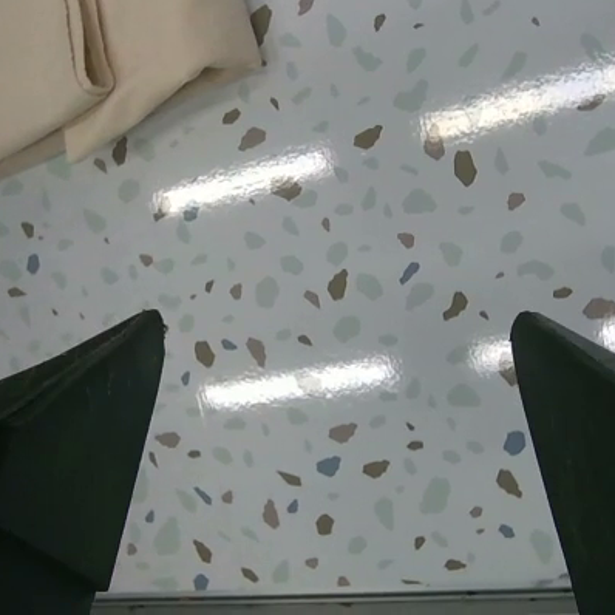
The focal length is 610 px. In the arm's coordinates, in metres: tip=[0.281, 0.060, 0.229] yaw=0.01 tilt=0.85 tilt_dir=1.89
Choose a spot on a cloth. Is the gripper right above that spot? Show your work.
Cloth: pixel (64, 3)
Where the gripper would land: (465, 257)
Error right in the image ≈ -0.242 m
Error up in the image ≈ 0.158 m
Image right, in the arm's axes = (cos(yaw), sin(yaw)) = (cos(0.01), sin(0.01)) = (1.000, 0.010)
Image up, in the arm's axes = (-sin(yaw), cos(yaw)) = (-0.010, 1.000)
Move = error right × image right + error up × image up = -0.242 × (1.000, 0.010) + 0.158 × (-0.010, 1.000) = (-0.244, 0.156) m
New position = tip + move = (0.281, 0.060) + (-0.244, 0.156) = (0.037, 0.216) m
Distance to move = √((-0.244)² + 0.156²) = 0.290 m
Lined up (within 0.02 m)? 0.290 ≥ 0.02, so no
